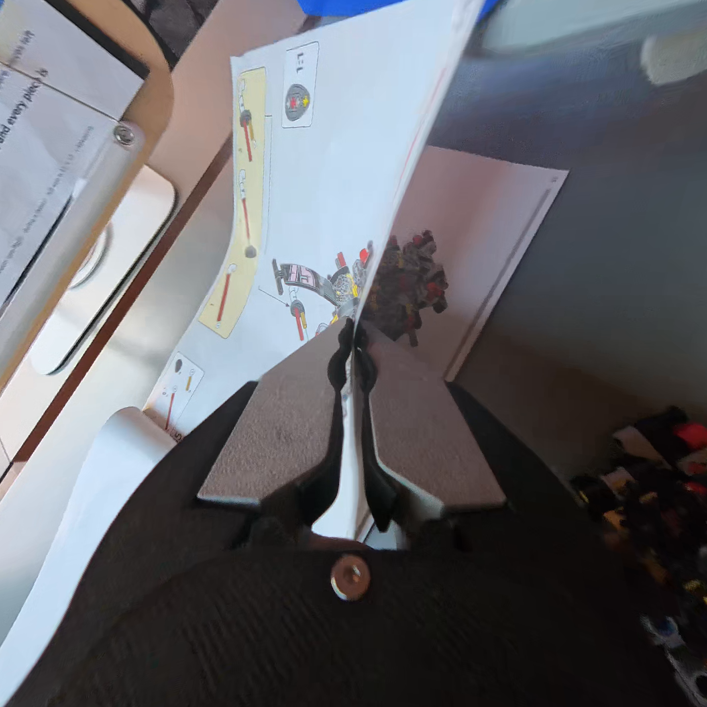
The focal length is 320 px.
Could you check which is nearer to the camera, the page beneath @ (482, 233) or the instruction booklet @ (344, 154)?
Pretty sure it's the instruction booklet.
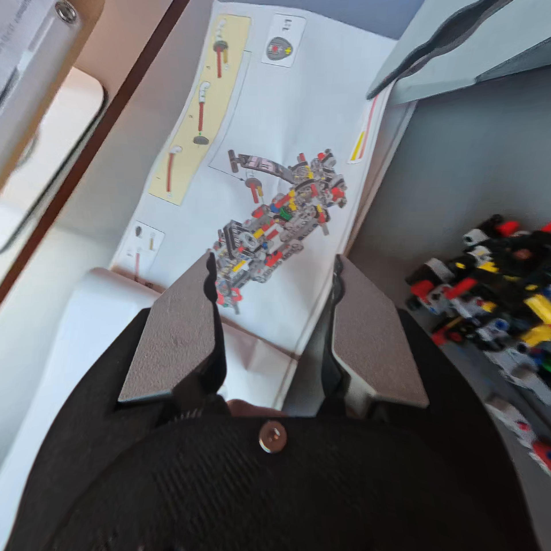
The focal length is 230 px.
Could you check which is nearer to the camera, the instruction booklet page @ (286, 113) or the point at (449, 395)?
Pretty sure it's the point at (449, 395).
